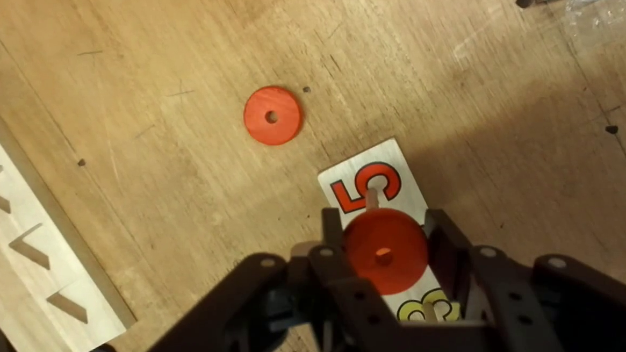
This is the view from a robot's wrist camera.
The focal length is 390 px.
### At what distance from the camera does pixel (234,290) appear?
Approximately 10.5 cm.

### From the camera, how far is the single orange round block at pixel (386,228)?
The depth is 15.7 cm.

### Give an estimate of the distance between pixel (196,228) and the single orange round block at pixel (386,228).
It comes to 16.4 cm.

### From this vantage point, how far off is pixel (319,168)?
About 25.7 cm from the camera.

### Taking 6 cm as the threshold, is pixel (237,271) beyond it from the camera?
Yes

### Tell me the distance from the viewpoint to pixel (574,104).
It's roughly 22.8 cm from the lens.

